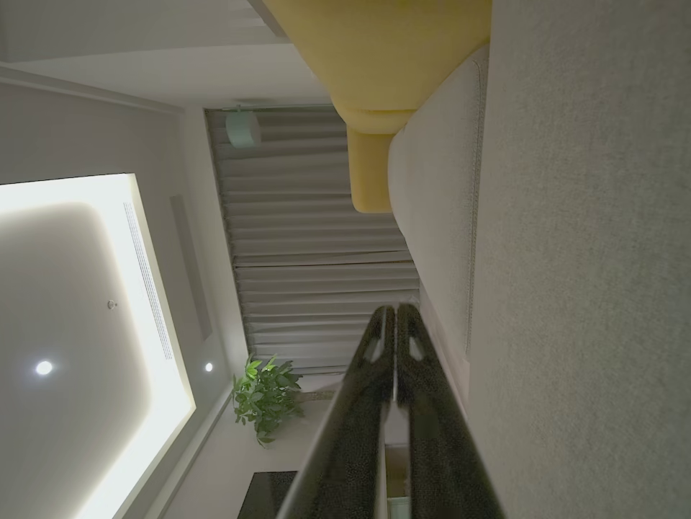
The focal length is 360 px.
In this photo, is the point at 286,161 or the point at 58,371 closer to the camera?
the point at 58,371

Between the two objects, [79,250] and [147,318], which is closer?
[79,250]

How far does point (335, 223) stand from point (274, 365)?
1626 millimetres

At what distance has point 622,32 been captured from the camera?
0.146 m

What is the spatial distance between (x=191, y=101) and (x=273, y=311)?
7.202ft

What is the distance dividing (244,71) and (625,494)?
2.518m

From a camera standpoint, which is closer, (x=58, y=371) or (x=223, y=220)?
(x=58, y=371)

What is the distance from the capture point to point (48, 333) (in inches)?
90.04

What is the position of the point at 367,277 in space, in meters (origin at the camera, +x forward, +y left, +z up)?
(3.982, -0.248, -0.201)

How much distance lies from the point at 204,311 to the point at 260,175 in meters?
1.583

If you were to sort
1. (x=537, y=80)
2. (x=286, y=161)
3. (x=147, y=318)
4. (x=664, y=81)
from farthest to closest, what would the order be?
1. (x=286, y=161)
2. (x=147, y=318)
3. (x=537, y=80)
4. (x=664, y=81)

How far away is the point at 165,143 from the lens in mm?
3542

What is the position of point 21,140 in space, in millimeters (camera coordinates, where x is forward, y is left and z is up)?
(2184, 1792, 657)

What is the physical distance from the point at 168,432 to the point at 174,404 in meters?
0.249

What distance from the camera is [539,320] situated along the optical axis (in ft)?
0.722

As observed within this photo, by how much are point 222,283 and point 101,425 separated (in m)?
1.836

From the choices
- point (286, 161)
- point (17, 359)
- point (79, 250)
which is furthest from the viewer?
point (286, 161)

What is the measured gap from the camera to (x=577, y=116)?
0.180 metres

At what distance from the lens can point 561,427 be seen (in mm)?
193

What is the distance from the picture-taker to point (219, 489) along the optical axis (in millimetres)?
2891

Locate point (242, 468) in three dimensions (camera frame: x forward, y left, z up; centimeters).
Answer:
(308.6, 89.8, -182.3)

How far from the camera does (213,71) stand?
7.370 ft

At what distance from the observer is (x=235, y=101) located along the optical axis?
11.123 ft
